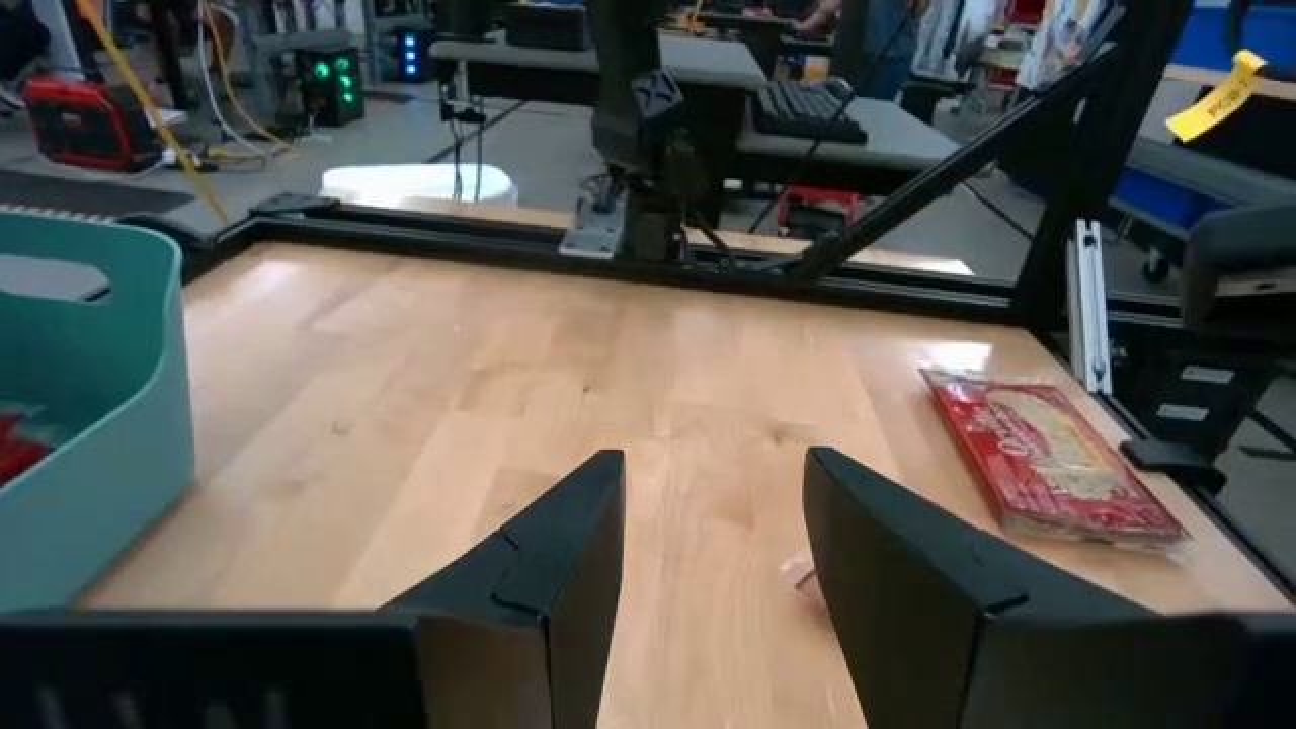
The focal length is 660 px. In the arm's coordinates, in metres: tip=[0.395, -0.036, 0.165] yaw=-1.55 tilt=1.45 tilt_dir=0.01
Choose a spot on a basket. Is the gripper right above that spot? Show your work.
Basket: pixel (92, 353)
Going straight down, the gripper lands: below the image
Gap right in the image ≈ -0.282 m
Gap up in the image ≈ 0.202 m
Image right, in the arm's axes = (cos(yaw), sin(yaw)) = (cos(-1.55), sin(-1.55)) = (0.021, -1.000)
Image up, in the arm's axes = (-sin(yaw), cos(yaw)) = (1.000, 0.021)
Move = gap right × image right + gap up × image up = -0.282 × (0.021, -1.000) + 0.202 × (1.000, 0.021) = (0.196, 0.286) m
Target = tip + move = (0.395, -0.036) + (0.196, 0.286) = (0.591, 0.250) m
Length of the move = √(0.196² + 0.286²) = 0.347 m
Lined up (within 0.02 m)? 0.347 ≥ 0.02, so no
